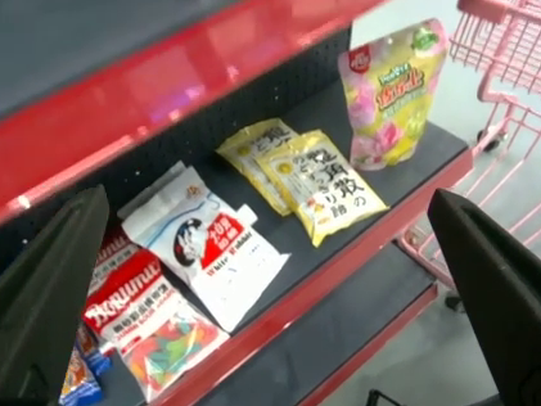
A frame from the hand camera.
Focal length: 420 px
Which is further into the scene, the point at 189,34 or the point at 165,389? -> point at 165,389
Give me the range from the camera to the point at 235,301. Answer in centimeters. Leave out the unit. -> 56.4
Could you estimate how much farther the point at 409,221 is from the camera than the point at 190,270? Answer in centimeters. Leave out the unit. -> 12.9
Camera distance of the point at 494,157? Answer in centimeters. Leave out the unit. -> 133.7
